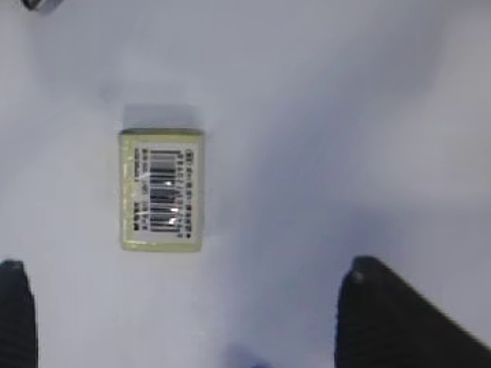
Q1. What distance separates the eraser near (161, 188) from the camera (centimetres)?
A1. 17.4

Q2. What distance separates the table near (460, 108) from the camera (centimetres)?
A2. 17.6

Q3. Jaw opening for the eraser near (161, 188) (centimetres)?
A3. 2.2

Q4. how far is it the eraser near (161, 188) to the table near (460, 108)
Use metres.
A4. 0.081

